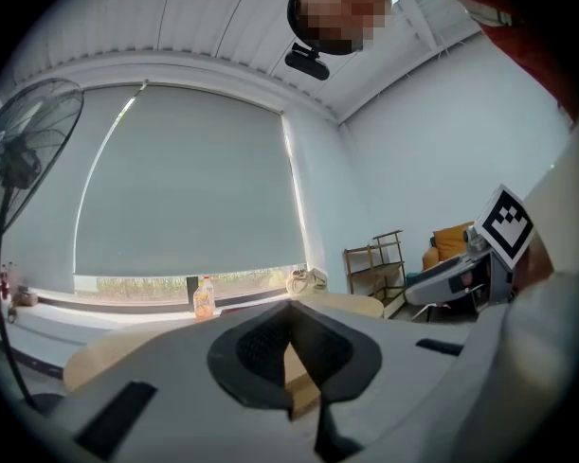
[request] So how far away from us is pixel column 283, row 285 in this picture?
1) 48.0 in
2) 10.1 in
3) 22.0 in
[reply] 1
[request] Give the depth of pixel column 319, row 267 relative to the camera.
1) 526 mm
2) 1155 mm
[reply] 2
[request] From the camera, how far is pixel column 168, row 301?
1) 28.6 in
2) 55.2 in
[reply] 1
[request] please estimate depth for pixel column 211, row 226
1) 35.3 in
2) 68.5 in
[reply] 1
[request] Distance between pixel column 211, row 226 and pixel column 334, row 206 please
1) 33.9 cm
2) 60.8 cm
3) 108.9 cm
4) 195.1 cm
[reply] 3
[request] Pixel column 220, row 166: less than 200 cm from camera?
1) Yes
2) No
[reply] 1
